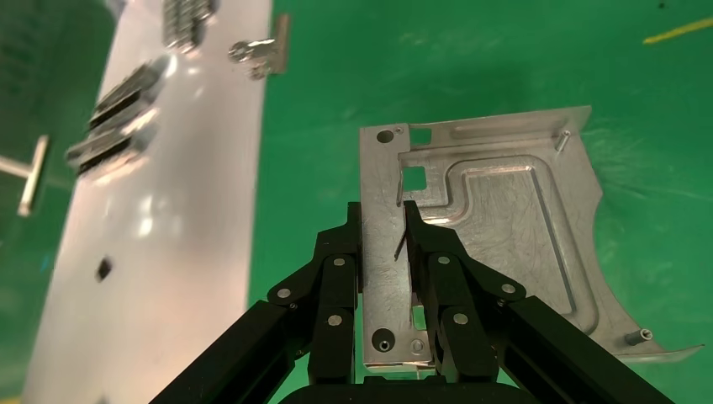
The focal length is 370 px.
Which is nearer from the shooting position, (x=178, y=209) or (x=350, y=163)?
(x=350, y=163)

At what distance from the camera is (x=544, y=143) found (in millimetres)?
197

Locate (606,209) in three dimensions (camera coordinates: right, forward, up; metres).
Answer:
(0.142, 0.207, -0.002)

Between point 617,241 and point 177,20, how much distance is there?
701mm

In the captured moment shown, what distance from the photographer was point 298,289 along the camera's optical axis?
0.109 m

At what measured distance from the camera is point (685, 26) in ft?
0.725

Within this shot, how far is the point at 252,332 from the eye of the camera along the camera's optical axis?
0.305 ft

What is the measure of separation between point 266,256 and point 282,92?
0.152m

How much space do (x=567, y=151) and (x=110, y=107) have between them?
69.2 cm

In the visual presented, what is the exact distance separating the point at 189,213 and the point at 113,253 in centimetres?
14.6

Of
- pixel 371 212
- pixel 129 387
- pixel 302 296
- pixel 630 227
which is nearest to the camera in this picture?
pixel 302 296

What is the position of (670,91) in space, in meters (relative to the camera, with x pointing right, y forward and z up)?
(0.184, 0.213, 0.068)

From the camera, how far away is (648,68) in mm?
222

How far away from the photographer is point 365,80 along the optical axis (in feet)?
0.993

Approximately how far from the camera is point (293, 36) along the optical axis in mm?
352

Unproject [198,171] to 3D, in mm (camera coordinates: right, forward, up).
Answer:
(-220, 507, 49)

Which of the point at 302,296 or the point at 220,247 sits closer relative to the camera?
the point at 302,296

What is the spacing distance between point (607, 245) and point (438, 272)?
145 millimetres

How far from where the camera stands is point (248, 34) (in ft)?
1.823

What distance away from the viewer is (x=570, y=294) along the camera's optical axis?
16.2 centimetres

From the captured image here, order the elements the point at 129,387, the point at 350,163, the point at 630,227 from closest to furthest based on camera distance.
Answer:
the point at 630,227 → the point at 350,163 → the point at 129,387

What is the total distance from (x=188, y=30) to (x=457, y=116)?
533mm

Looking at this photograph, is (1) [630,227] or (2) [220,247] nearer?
(1) [630,227]
